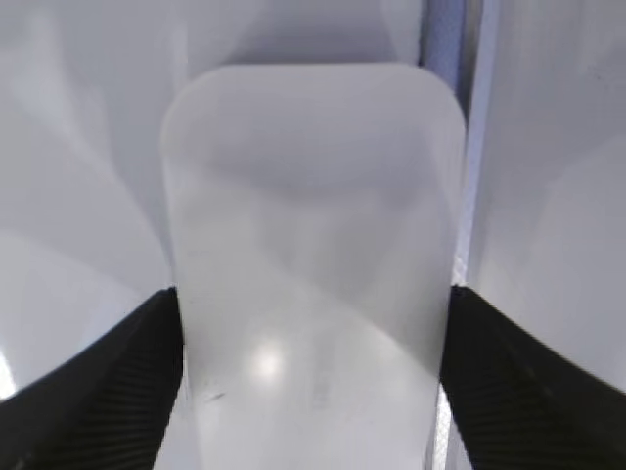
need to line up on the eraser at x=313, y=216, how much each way 1 mm to the right, 30 mm up.
